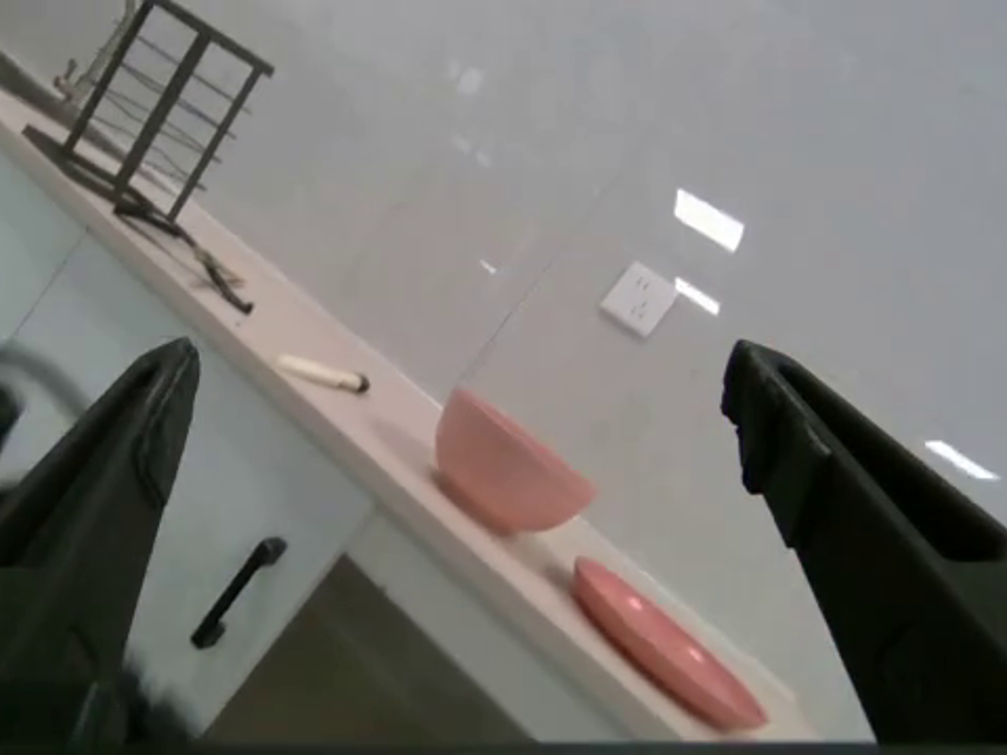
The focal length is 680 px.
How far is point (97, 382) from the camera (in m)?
0.608
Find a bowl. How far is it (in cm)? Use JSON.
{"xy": [508, 481], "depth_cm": 49.7}
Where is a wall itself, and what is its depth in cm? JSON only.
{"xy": [479, 135], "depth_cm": 116.5}
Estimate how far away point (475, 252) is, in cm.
113.5
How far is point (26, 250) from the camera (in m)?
0.681
